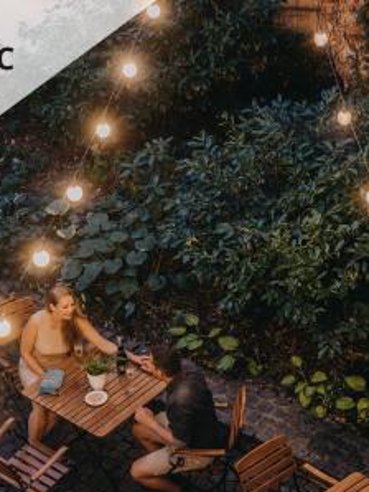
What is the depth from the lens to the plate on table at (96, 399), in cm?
693.0
